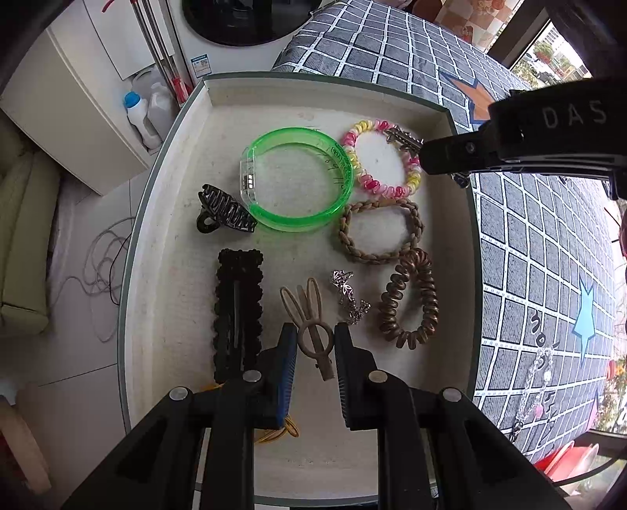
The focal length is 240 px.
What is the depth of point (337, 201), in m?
0.145
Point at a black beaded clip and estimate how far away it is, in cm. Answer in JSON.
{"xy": [237, 310], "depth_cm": 13.6}
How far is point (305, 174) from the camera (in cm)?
16.1
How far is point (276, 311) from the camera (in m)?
0.143
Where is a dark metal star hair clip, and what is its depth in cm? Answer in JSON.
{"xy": [401, 137], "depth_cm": 13.0}
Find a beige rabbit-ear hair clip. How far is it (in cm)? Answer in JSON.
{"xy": [307, 310], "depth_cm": 13.5}
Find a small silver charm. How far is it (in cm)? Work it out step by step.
Pixel: (347, 294)
Opposite edges: (341, 270), (361, 319)
Apparent span = √((361 - 341)² + (319 - 270)²) = 53 px
Actual span ≈ 3.2 cm
Depth = focal length · actual span / apparent span = 240 · 3.2 / 53 = 14.5 cm
